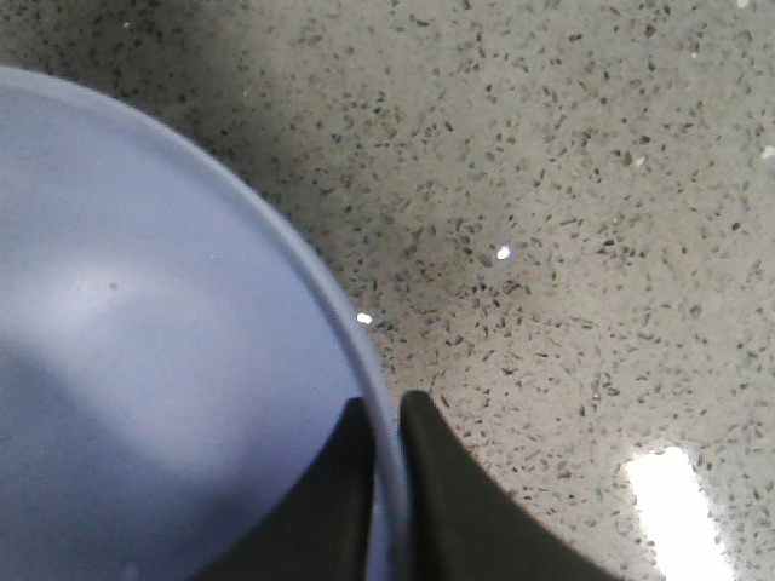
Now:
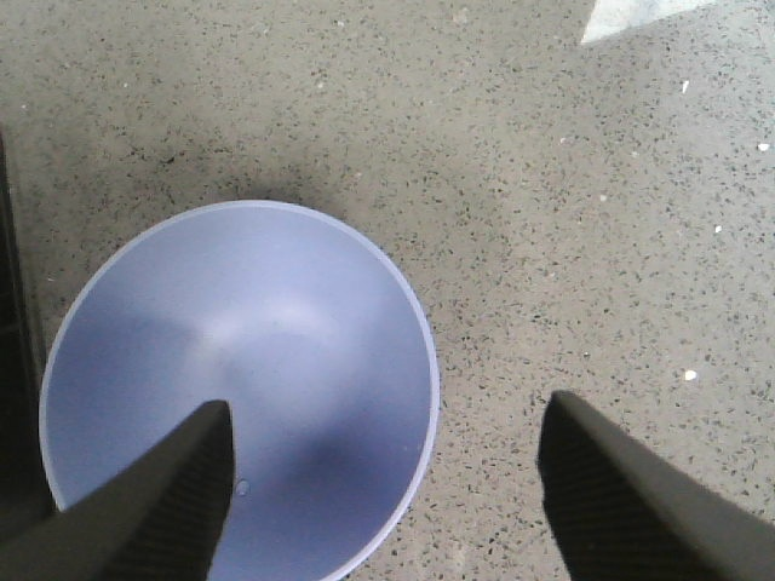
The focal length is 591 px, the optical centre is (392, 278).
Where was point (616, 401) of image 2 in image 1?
[745, 388]
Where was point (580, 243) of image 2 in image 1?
[695, 99]
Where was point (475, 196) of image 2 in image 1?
[494, 11]
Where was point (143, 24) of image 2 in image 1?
out of view
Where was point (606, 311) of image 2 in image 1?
[735, 228]
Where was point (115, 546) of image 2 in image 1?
on the gripper
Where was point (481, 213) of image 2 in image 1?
[506, 46]
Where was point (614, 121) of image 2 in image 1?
out of view
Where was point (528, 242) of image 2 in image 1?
[596, 101]
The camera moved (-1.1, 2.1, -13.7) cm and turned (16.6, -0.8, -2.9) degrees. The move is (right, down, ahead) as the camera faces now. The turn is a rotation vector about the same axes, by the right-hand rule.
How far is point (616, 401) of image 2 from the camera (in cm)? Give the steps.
Same point in image 1: (745, 388)
Lens distortion: small
Without the rotation = (745, 388) rotated by (-16.6, 0.8, 2.9) degrees = (785, 604)
Shift in y = 604 - 401 = 203 px
Pixels from centre = 604 - 278 = 326 px
Depth = (focal length · move down - pixels from centre · move ahead) / shift = (591 · 2.1 - 326 · (-13.7)) / 203 = (1241.1 - (-4466.2)) / 203 = 5707.3 / 203 = 28.1 cm
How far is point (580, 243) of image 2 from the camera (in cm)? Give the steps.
Same point in image 1: (695, 99)
Lens distortion: small
Without the rotation = (695, 99) rotated by (-16.6, 0.8, 2.9) degrees = (697, 290)
Shift in x = 697 - 580 = 117 px
Pixels from centre = 697 - 392 = 305 px
Depth = (focal length · move right - pixels from centre · move ahead) / shift = (591 · (-1.1) - 305 · (-13.7)) / 117 = (-650.1 - (-4178.5)) / 117 = 3528.4 / 117 = 30.2 cm
